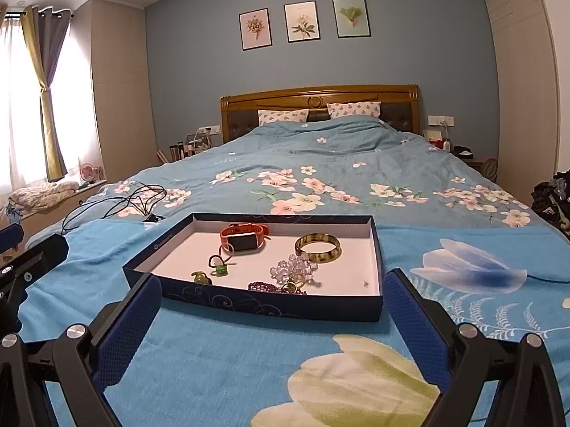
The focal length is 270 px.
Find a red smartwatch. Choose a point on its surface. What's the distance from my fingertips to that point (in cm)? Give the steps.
Where the fingertips would meet: at (273, 274), depth ≈ 12.9 cm
Red smartwatch: at (243, 237), depth ≈ 37.8 cm
Ahead = object depth - fingertip depth = 37.8 - 12.9 = 24.9 cm
Right of the fingertips ≈ -4.0 cm
Down from the fingertips ≈ 1.7 cm
Total distance = √(ahead² + right² + down²) = √(24.9² + (-4.0)² + 1.7²) = 25.3 cm
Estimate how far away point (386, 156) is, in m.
1.255
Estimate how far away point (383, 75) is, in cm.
205.0
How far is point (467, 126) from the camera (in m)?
1.939
